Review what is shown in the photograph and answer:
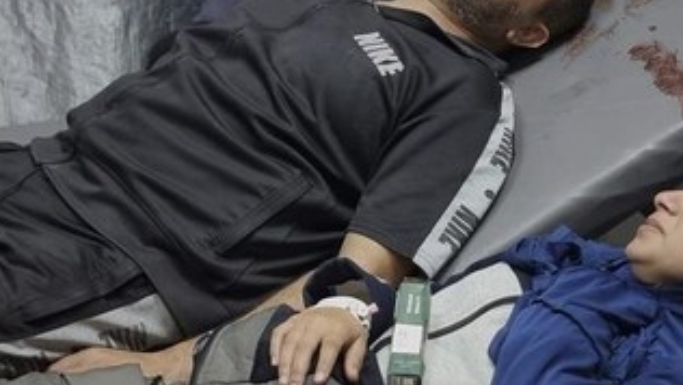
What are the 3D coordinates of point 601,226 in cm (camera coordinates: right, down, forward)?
(35, 5, 158)

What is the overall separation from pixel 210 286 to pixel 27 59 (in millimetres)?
1071

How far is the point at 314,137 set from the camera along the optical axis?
1607 millimetres

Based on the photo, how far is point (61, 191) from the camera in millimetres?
1583

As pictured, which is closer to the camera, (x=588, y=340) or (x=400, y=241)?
(x=588, y=340)

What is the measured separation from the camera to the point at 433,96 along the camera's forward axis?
1.64m

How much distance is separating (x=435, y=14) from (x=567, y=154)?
35cm

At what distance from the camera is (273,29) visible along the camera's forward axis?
5.71 feet

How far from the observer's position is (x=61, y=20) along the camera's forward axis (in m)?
2.37

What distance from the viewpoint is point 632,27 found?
5.70 ft

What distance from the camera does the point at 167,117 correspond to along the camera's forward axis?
1.66m

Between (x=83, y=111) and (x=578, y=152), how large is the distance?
0.71 m

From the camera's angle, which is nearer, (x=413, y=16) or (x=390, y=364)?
(x=390, y=364)

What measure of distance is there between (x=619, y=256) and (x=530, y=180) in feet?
0.92

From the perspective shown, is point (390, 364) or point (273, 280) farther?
point (273, 280)

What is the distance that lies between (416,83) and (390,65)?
1.7 inches

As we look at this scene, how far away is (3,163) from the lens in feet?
5.45

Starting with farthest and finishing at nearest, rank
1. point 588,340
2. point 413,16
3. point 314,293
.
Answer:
point 413,16, point 314,293, point 588,340

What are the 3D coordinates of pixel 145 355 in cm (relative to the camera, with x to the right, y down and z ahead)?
(-24, 20, 148)

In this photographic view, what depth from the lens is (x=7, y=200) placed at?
1.59 meters

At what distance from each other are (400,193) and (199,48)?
44cm

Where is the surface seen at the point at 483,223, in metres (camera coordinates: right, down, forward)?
(0.19, 0.04, 1.54)

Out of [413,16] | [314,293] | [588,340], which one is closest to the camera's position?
[588,340]
